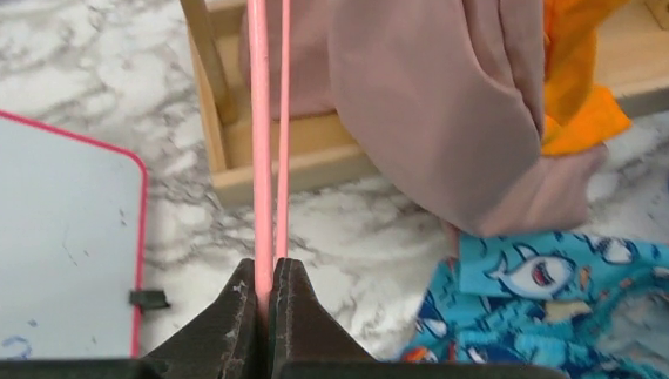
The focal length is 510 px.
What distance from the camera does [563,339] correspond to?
42.7cm

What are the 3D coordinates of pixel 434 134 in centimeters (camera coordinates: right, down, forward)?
(5.5, -3.0, 28.5)

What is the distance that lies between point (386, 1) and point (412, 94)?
0.051 m

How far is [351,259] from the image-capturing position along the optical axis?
0.510m

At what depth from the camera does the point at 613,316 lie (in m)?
0.477

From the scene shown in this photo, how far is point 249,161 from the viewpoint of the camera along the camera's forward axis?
54.8 centimetres

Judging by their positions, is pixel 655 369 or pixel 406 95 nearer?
pixel 406 95

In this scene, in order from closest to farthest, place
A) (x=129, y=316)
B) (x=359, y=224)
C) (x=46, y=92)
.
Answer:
(x=129, y=316)
(x=359, y=224)
(x=46, y=92)

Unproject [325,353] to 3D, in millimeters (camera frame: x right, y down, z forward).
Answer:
(-1, 26, 79)

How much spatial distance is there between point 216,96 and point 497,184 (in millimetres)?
309

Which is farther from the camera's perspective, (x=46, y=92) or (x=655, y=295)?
(x=46, y=92)

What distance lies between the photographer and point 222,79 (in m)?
0.498

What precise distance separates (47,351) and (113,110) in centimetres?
29.9

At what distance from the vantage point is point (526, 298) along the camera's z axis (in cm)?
47.5

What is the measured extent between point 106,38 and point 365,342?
1.593 ft

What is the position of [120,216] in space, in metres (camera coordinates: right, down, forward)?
(-0.202, 0.026, 0.465)

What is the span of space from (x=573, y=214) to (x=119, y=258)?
0.413m

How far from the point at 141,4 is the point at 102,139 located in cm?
20.1

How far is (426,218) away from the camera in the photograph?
0.529 metres

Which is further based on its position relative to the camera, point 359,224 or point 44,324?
point 359,224

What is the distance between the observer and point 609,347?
45.6 centimetres

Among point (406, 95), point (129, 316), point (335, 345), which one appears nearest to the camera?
point (335, 345)

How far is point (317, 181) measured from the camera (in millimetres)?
527
